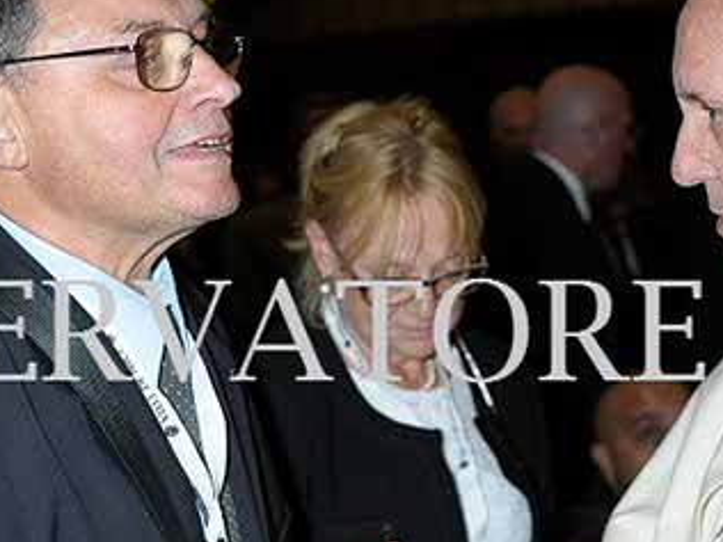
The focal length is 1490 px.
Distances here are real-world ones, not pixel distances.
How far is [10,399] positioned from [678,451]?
1.31 metres

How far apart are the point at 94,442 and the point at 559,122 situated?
452 cm

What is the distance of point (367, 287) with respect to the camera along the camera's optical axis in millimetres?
3364

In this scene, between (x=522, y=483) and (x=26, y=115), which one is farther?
(x=522, y=483)

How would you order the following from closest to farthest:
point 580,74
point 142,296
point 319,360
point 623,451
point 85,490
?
1. point 85,490
2. point 142,296
3. point 319,360
4. point 623,451
5. point 580,74

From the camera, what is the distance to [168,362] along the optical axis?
2.26 metres

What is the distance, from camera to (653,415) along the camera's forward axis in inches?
159

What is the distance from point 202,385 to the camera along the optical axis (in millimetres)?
2336

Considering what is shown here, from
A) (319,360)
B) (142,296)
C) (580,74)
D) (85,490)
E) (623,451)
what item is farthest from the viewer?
(580,74)

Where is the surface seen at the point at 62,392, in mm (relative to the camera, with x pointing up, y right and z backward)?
(-157, -385, -1934)

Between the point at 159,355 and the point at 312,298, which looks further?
the point at 312,298

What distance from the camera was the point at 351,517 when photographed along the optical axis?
320 centimetres

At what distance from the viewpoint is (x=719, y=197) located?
2.21 meters

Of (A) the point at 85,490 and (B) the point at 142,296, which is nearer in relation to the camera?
(A) the point at 85,490

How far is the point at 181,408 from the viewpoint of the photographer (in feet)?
7.33

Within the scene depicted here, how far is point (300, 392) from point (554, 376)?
1.91m

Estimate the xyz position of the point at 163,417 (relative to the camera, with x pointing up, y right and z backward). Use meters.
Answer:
(-0.21, -0.28, -2.10)

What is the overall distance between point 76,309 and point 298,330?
4.18 ft

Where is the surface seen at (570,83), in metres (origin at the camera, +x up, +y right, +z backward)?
(0.79, 0.88, -6.27)

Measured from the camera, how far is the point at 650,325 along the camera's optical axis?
4.75 metres

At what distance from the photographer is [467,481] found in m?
3.33

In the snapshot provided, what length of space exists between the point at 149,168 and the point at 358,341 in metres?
1.37

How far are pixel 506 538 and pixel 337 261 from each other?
0.74 meters
